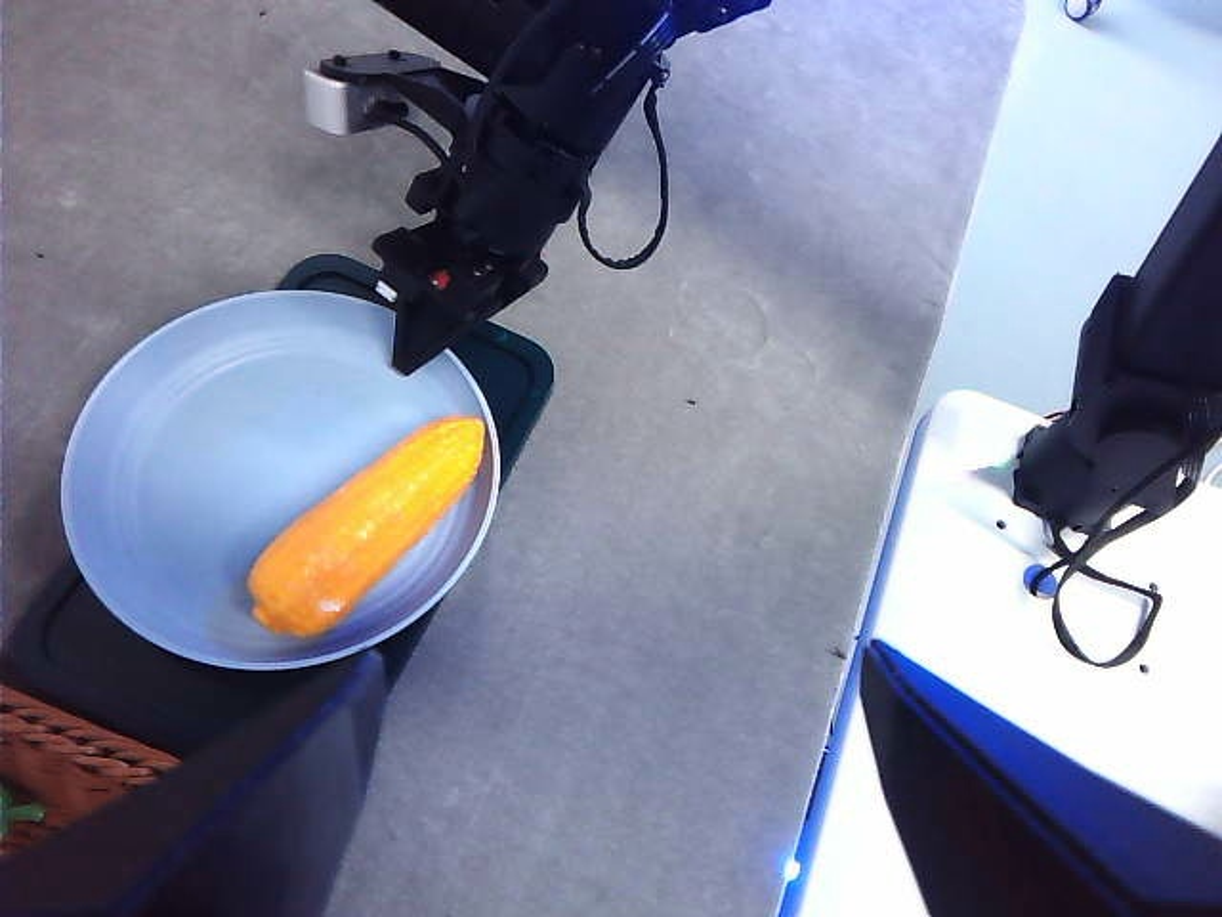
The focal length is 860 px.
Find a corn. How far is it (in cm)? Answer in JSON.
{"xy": [365, 526], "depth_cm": 40.2}
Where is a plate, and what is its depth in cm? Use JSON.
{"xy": [193, 423], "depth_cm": 45.1}
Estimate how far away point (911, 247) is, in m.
0.599
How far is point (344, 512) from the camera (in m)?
0.407
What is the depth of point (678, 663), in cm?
44.9
